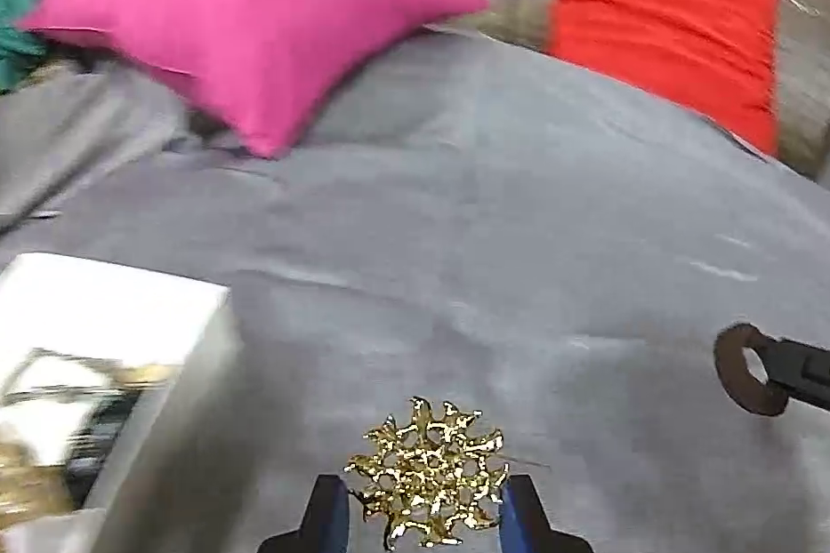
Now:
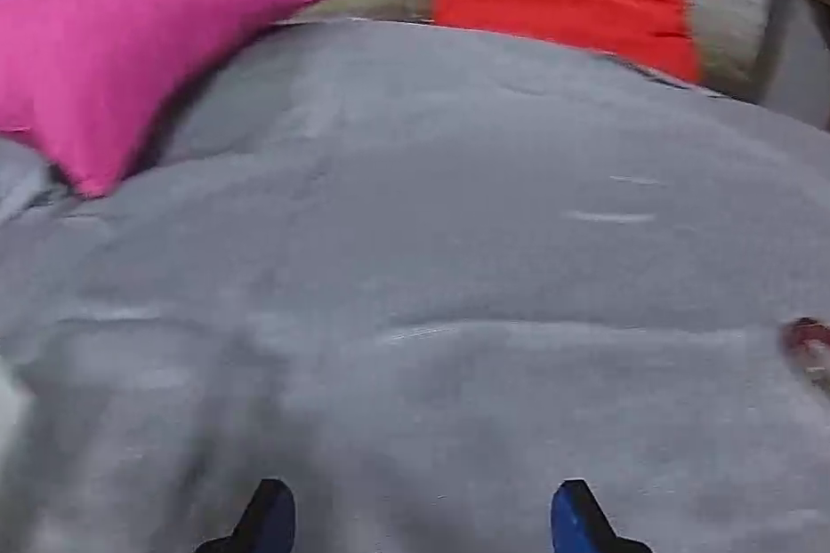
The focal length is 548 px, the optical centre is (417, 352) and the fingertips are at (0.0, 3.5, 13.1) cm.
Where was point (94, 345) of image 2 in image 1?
[291, 302]
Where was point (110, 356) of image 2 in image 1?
[313, 315]
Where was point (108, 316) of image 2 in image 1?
[293, 276]
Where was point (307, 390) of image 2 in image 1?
[508, 379]
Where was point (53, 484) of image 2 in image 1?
[273, 435]
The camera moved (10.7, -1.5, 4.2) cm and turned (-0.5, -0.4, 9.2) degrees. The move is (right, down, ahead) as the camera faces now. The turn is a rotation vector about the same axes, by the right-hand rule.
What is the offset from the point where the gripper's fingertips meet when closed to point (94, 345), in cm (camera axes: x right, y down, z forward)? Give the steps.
Same point in image 1: (291, 302)
Lens distortion: too large to triangulate
Depth ~ 27.4 cm
Right of the camera ~ -18.5 cm
Down from the camera ~ -0.4 cm
Offset = (right, down, depth) - fingertips = (-18.5, -0.4, 27.4) - (0.0, 3.5, 13.1) = (-18.5, -3.9, 14.3) cm
Would the fingertips close on that exact spot? no
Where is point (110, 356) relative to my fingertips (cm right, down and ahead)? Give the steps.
Same point in image 1: (313, 315)
Lens distortion: too large to triangulate
Depth ~ 26.8 cm
Right of the camera ~ -16.9 cm
Down from the camera ~ 0.2 cm
Offset = (right, down, depth) - fingertips = (-16.9, 0.2, 26.8) - (0.0, 3.5, 13.1) = (-16.9, -3.3, 13.7) cm
Would the fingertips close on that exact spot? no
